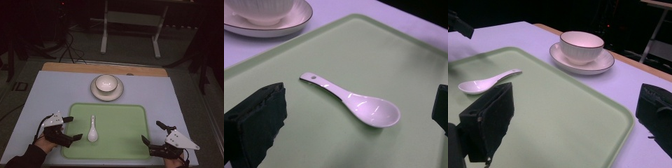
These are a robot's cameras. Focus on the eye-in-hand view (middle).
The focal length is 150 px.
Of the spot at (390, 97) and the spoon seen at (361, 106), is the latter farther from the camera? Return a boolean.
false

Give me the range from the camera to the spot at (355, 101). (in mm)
about 186 millimetres

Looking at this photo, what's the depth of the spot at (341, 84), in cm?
about 21.7 centimetres

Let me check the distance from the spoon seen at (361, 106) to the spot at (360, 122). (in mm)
about 18 millimetres

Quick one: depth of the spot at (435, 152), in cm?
about 16.7 centimetres

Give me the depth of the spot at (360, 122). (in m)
about 0.179 metres

